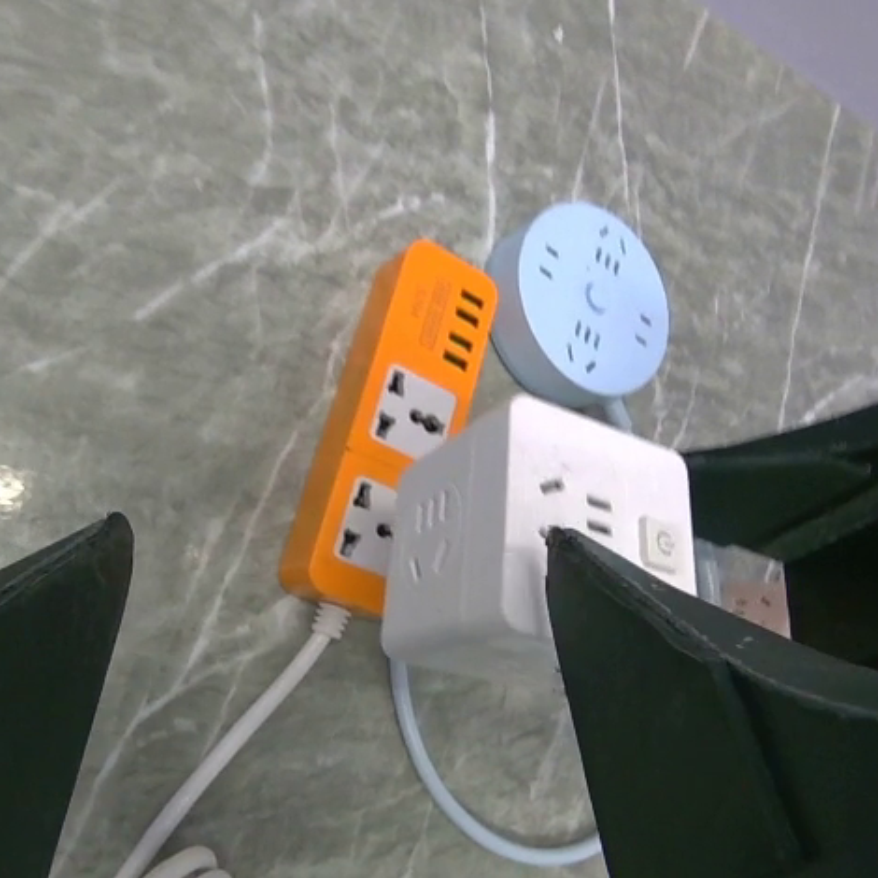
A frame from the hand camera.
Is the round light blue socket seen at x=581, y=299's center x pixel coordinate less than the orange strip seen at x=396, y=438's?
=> No
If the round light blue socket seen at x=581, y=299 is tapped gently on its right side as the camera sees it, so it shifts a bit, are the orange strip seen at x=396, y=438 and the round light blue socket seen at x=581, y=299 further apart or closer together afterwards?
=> Closer together
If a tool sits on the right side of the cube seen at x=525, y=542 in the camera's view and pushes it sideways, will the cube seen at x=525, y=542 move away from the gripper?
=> No
